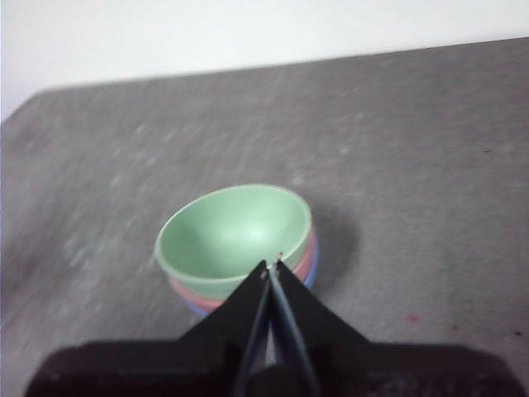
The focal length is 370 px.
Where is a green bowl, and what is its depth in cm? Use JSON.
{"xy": [212, 243], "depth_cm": 43.6}
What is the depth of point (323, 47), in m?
0.742
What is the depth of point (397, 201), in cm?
47.0
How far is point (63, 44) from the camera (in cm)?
85.4
